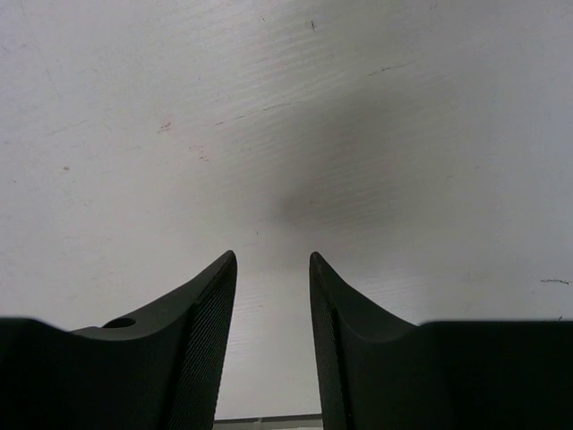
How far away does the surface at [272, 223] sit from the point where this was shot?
approx. 191 millimetres
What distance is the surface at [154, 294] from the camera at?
approx. 240 millimetres
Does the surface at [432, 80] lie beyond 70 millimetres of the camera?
yep
